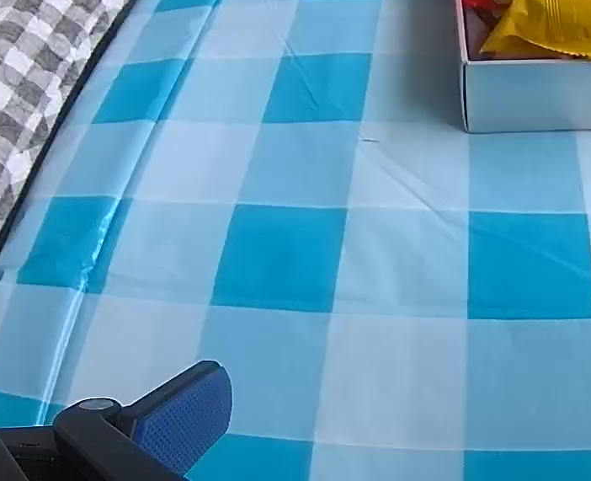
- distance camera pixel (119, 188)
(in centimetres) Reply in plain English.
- Relative to the camera, pixel (119, 188) sits at a depth of 32.5 cm.
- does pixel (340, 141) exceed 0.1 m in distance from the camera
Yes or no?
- Yes
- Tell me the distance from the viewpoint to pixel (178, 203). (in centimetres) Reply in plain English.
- In this image, the depth of pixel (178, 203) is roughly 31.2 cm.
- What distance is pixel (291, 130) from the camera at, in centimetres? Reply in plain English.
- The distance between the lens and pixel (291, 130) is 32.8 cm.
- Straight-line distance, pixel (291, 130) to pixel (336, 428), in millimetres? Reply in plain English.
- The distance of pixel (291, 130) from pixel (336, 428) is about 161 mm.
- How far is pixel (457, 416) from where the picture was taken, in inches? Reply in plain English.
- Seen from the camera, pixel (457, 416) lies at a depth of 8.8 in.
